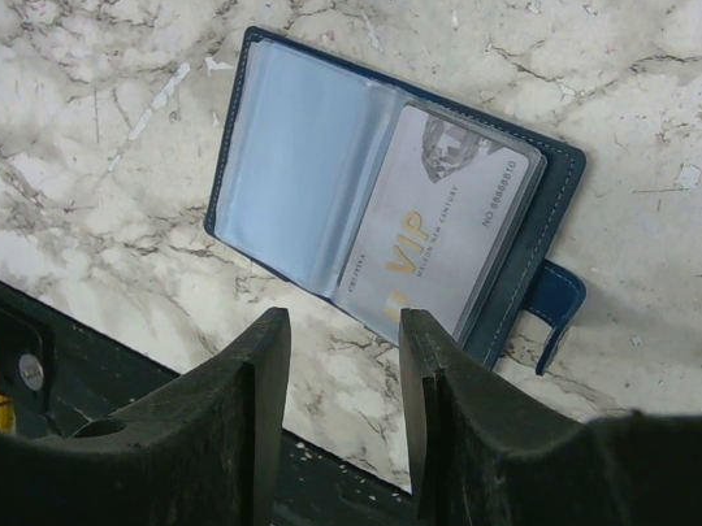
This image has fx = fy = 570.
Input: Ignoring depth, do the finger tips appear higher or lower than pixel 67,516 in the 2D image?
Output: higher
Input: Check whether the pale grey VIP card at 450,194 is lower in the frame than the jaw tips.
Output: no
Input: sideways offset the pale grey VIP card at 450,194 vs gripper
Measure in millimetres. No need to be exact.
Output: right: 37 millimetres
